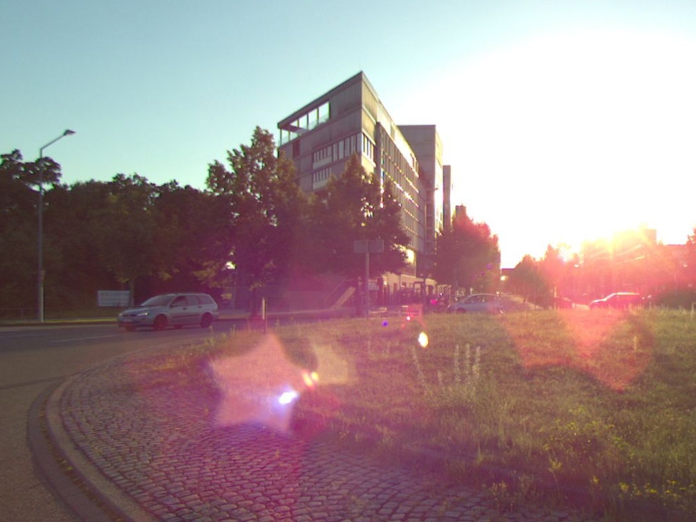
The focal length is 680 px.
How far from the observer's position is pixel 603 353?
36.7ft

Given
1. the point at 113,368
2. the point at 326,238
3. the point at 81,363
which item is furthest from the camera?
the point at 326,238

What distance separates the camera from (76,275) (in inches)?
2966

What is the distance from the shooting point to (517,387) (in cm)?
805

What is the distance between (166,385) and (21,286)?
51148mm

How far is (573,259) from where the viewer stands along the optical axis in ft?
252

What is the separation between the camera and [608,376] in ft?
28.3

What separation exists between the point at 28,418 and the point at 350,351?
6.19 m

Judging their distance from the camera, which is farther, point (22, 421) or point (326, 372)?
point (326, 372)

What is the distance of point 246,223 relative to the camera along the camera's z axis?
48284 millimetres

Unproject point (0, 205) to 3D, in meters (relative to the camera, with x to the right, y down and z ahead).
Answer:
(-30.29, -4.69, 66.10)

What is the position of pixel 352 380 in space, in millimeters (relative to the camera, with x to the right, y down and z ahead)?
(79, 1553, 9195)

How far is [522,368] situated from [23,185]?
239 feet

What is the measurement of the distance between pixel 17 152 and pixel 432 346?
237ft

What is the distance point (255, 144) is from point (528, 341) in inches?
1580

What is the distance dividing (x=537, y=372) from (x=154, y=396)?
511 centimetres

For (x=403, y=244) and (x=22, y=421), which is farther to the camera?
(x=403, y=244)

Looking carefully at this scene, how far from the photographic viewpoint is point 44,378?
1269 cm

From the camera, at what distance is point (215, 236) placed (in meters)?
47.7

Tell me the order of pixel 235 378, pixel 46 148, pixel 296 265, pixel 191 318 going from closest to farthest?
pixel 235 378
pixel 191 318
pixel 46 148
pixel 296 265

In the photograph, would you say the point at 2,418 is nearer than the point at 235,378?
Yes

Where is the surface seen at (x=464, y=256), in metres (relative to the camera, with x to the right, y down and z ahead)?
(13.31, -0.54, 76.50)

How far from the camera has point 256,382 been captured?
924cm
